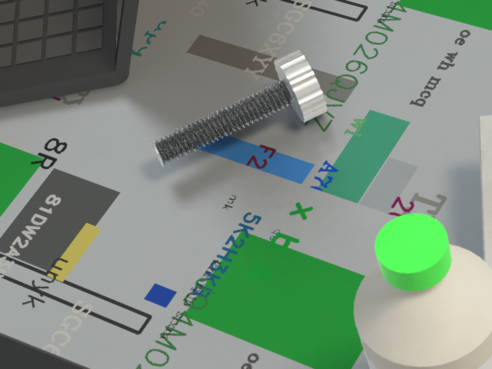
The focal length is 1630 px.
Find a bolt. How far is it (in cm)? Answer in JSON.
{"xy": [252, 108], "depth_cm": 89.7}
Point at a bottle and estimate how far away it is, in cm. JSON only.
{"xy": [424, 300], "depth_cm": 67.1}
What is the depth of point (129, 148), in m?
0.934
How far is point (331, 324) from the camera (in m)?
0.826
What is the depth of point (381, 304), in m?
0.682
